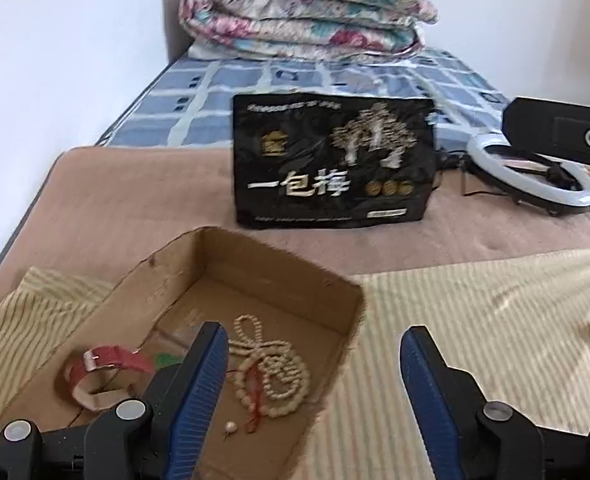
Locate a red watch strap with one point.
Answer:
[103, 371]

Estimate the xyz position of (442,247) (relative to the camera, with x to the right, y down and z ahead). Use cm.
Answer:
(17.3, 0.9, 44.7)

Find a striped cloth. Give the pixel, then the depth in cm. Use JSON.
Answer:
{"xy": [472, 342], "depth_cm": 33.8}

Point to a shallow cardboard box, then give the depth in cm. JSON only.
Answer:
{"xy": [273, 447], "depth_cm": 25.7}

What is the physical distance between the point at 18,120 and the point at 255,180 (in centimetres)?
33.1

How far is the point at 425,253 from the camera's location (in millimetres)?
438

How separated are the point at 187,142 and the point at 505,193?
1.702 feet

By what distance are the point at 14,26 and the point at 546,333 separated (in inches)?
27.88

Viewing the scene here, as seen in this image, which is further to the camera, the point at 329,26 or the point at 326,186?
the point at 329,26

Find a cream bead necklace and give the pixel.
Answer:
(268, 361)

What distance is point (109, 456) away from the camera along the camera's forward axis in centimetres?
6.3

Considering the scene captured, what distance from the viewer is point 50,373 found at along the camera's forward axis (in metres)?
0.229

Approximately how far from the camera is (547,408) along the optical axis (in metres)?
0.278

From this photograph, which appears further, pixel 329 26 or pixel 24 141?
pixel 329 26

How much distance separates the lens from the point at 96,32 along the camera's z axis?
0.586 metres

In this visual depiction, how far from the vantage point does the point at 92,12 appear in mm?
552

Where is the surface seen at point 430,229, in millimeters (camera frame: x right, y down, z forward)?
(167, -13, 476)

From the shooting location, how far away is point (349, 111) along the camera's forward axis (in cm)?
41.2

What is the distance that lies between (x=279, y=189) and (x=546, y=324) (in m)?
0.324

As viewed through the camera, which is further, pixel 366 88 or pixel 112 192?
pixel 366 88

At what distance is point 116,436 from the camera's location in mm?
69

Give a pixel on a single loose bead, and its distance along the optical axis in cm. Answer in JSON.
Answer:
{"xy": [231, 427], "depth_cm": 26.4}
